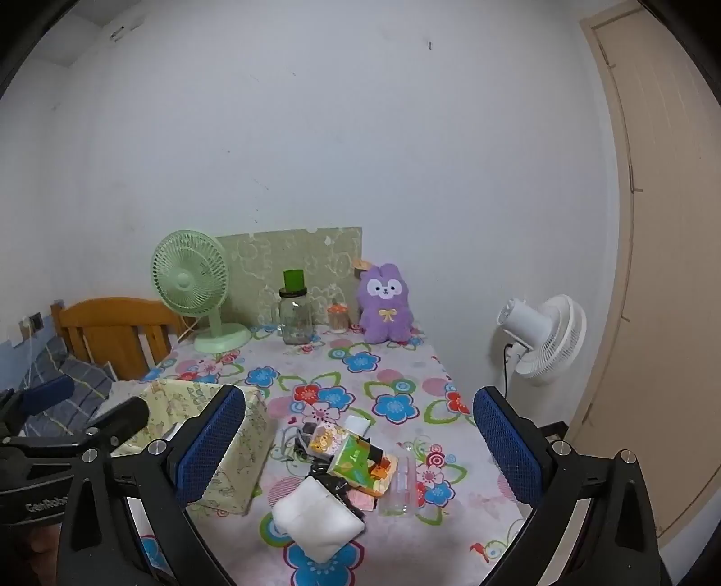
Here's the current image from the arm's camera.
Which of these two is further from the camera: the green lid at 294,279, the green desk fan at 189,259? The green lid.
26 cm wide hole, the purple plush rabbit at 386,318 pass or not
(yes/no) Yes.
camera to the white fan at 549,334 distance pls 64.4 cm.
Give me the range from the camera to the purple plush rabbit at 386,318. 68.4 cm.
